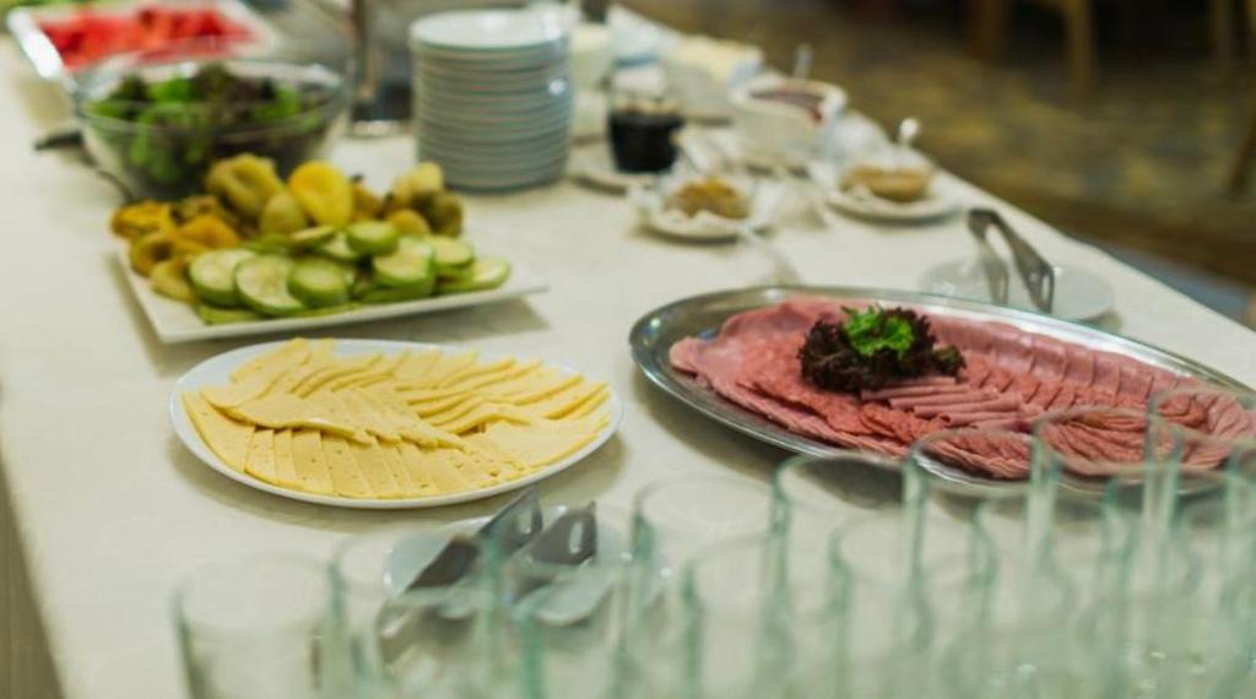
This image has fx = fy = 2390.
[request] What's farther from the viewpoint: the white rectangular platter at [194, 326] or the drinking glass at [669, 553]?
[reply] The white rectangular platter.
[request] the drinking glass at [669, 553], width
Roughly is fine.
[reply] About 7 cm.
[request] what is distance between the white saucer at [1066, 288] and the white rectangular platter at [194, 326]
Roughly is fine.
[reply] I get 68 cm.
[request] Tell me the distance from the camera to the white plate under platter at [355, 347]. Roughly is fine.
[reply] Looks like 173 cm.
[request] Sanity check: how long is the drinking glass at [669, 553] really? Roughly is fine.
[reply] Roughly 11 cm at its longest.
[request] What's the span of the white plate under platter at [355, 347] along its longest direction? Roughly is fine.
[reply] Around 30 cm long.
